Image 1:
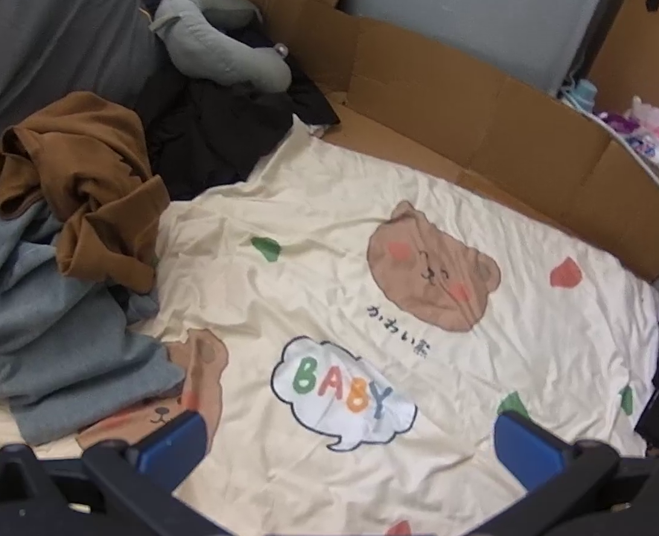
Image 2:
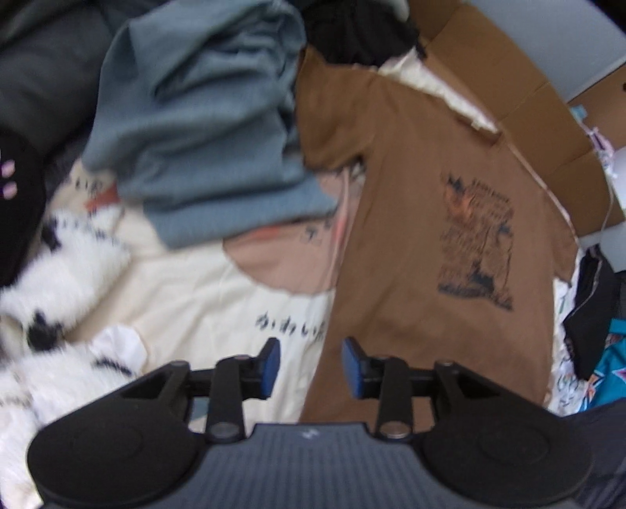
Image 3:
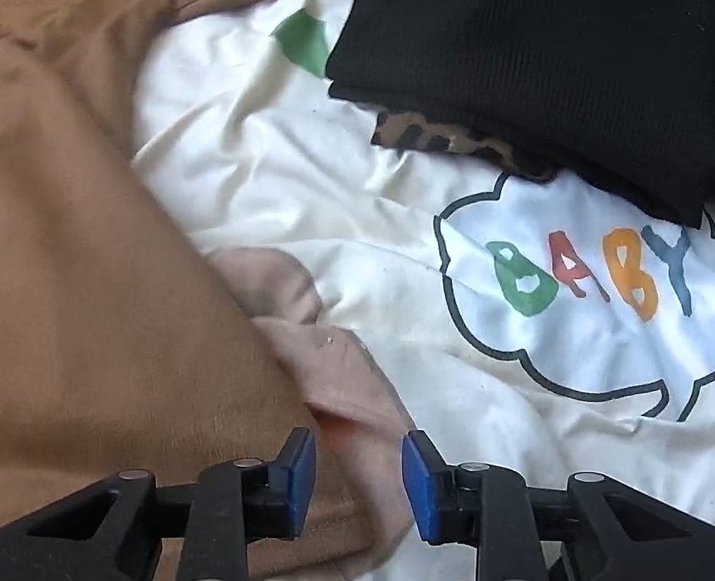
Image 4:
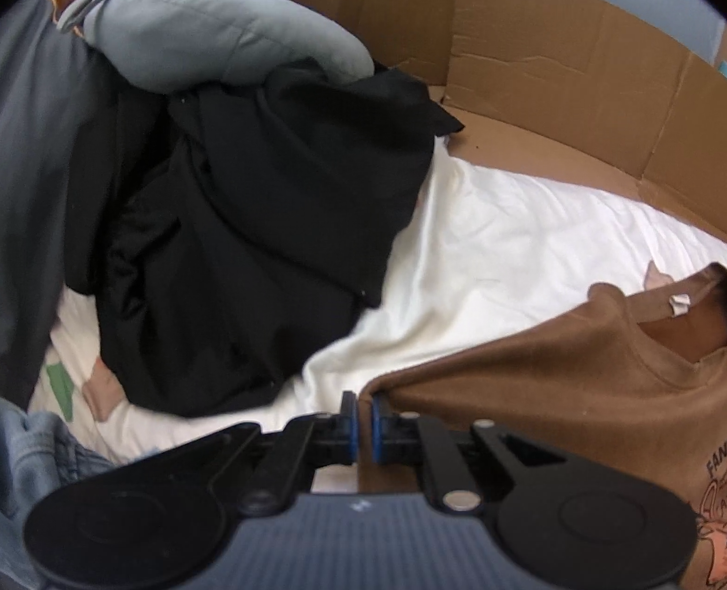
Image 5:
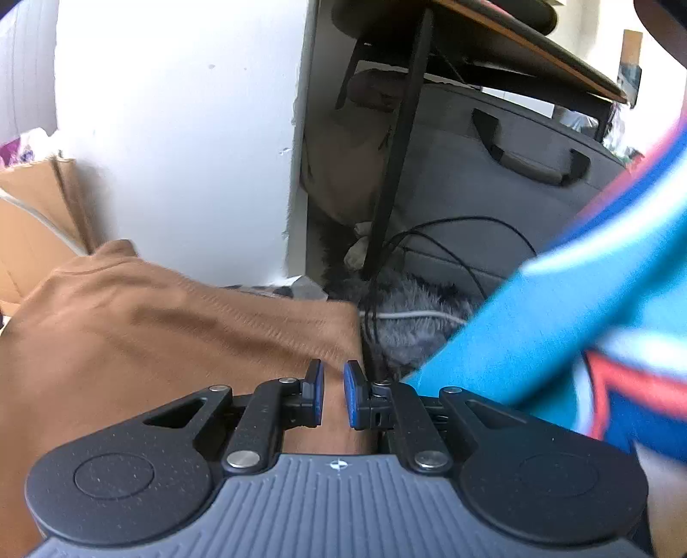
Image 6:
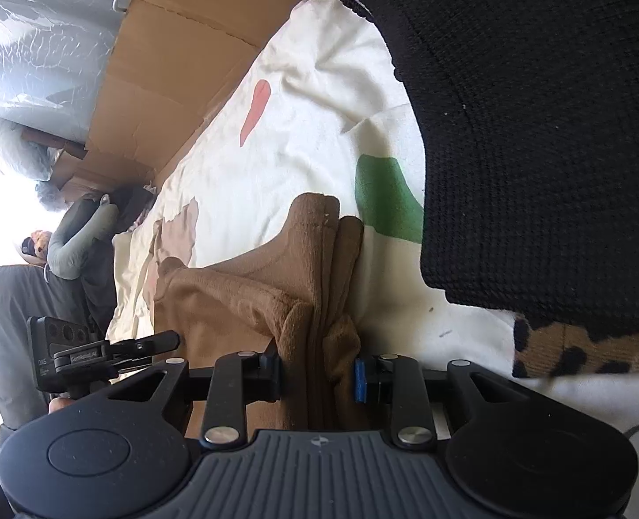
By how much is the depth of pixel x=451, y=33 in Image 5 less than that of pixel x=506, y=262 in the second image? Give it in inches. 7.3 inches
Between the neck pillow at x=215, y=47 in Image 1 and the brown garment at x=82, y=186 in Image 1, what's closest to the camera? The brown garment
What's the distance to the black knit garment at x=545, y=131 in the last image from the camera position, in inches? Approx. 2.2 inches
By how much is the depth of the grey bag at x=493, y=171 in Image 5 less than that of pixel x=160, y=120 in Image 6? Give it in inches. 7.6 inches
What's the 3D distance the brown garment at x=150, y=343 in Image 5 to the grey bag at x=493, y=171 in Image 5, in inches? Approx. 16.0 inches
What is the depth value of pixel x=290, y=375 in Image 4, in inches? Approx. 6.9 inches
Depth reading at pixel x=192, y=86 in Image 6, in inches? Approx. 17.9 inches
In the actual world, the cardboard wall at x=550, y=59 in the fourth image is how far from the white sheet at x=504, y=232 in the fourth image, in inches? Approx. 10.6 inches
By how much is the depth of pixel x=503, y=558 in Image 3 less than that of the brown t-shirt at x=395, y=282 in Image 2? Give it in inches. 12.3 inches
